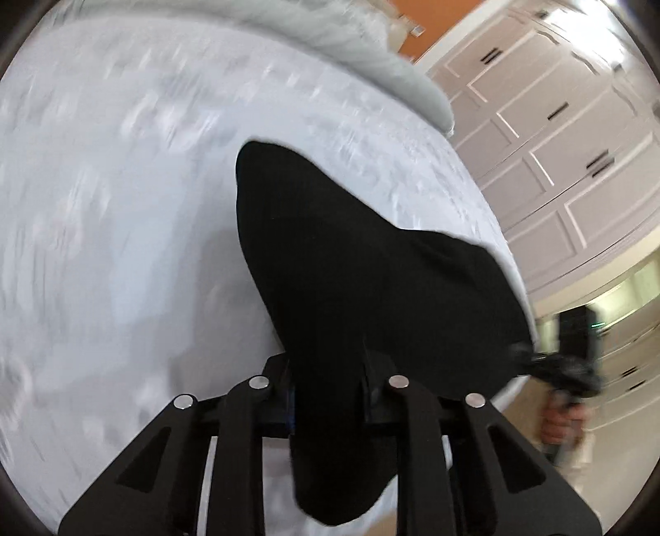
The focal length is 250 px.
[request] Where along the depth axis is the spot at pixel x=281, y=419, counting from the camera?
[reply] 65 millimetres.
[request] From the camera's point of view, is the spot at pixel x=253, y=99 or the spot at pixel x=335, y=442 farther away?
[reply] The spot at pixel x=253, y=99.
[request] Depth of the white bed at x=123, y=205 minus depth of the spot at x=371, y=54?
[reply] -517 millimetres.
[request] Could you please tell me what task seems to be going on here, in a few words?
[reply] Handling or folding black cloth
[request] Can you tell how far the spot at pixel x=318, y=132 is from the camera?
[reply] 322 millimetres.
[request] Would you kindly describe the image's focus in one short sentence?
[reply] The image is somewhat blurry, especially towards the edges and in the background.
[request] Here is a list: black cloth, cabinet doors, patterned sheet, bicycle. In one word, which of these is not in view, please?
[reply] Bicycle
